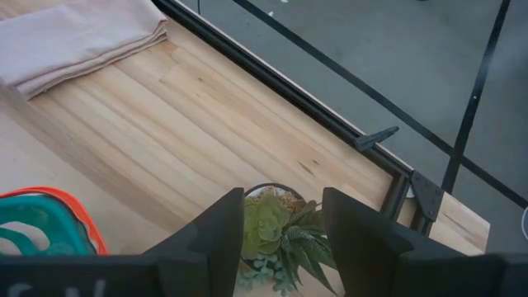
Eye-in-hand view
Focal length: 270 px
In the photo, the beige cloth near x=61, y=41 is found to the left of the gripper.
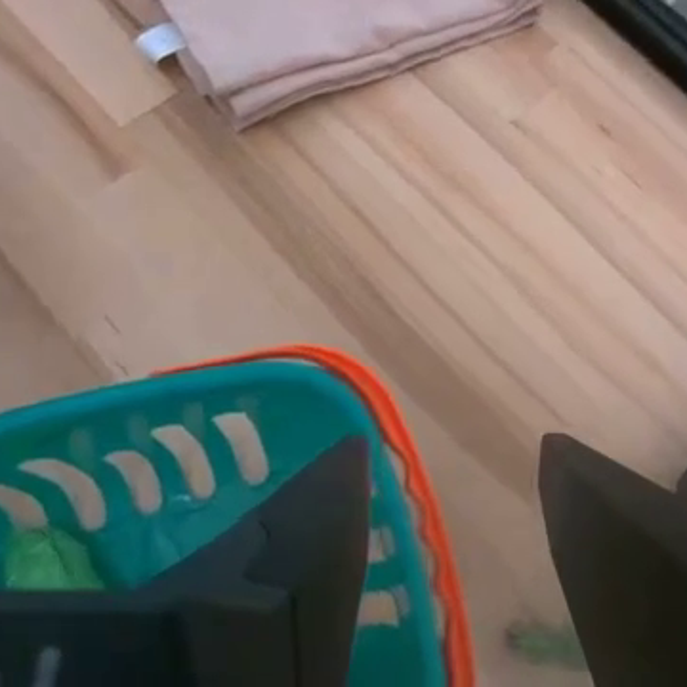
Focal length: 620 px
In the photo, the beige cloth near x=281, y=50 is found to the left of the gripper.
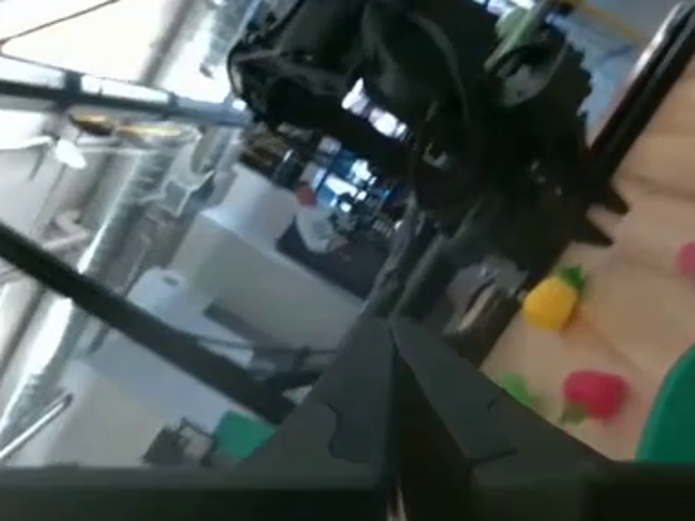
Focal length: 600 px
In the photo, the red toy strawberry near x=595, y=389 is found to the right of the gripper.
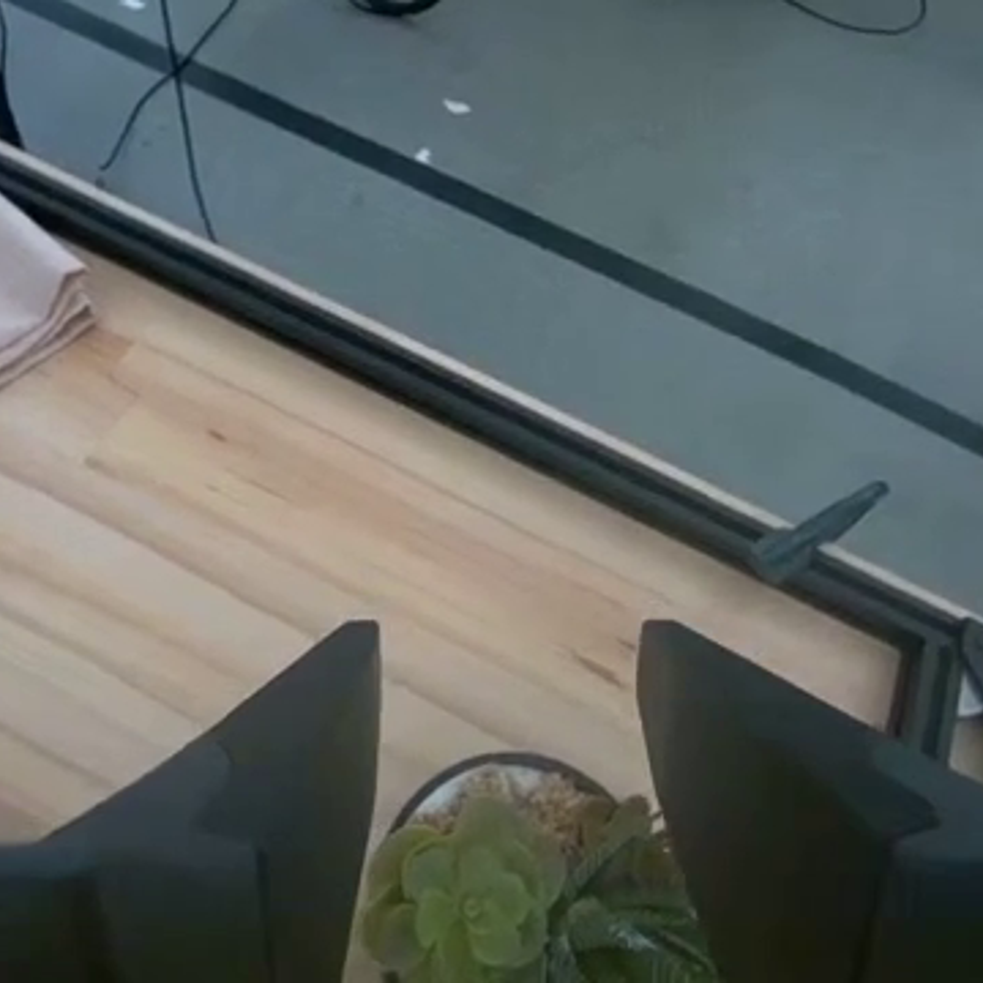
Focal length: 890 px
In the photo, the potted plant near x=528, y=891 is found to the right of the gripper.
